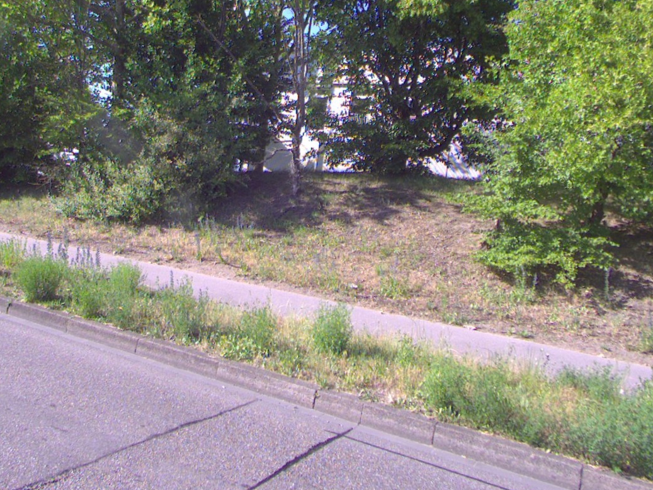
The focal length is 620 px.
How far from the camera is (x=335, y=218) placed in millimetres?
13330

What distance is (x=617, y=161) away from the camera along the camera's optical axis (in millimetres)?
9064

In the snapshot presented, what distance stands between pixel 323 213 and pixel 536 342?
19.4 feet

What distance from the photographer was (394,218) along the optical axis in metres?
13.1

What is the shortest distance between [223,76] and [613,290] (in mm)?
10079

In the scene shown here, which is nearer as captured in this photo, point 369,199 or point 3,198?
point 369,199

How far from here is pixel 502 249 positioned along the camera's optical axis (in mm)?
10771

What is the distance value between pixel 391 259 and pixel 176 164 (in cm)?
542

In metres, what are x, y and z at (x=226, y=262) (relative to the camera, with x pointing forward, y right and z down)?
(11.21, -1.84, 0.32)

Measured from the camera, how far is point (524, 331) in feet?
29.3

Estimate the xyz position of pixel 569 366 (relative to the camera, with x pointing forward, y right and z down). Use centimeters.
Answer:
(747, 271, 132)

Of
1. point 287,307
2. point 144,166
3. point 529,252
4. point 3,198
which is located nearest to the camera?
point 287,307

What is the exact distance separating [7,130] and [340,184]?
910cm

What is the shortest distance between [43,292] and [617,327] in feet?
24.7

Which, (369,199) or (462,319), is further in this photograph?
(369,199)

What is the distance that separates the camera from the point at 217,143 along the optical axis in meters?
13.7

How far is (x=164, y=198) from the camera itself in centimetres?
1386

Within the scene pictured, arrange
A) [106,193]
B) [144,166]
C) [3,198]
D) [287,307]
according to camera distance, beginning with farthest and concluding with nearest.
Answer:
[3,198] → [106,193] → [144,166] → [287,307]

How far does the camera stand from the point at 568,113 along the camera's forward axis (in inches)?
369

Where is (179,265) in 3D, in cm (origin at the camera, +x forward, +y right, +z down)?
(1126, -271, 36)

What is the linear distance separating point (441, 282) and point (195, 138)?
6534 millimetres

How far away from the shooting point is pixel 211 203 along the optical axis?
46.3 feet

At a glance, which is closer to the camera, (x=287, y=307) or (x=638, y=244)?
(x=287, y=307)
